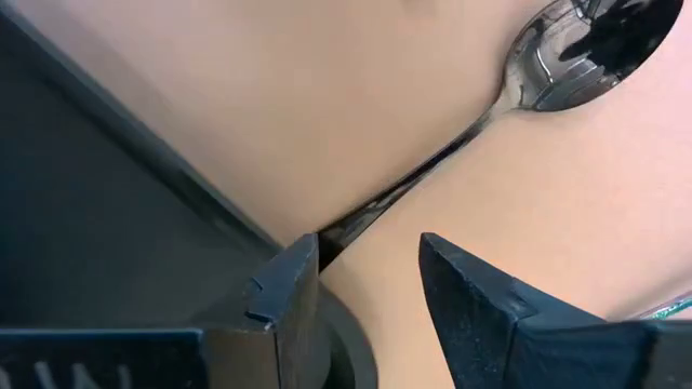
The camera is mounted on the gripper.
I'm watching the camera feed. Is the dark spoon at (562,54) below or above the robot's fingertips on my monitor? above
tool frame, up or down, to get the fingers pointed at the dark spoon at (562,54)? up
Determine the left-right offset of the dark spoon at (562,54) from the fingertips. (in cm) 7.4 cm to the right
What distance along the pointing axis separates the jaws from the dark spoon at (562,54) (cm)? 5.0 cm
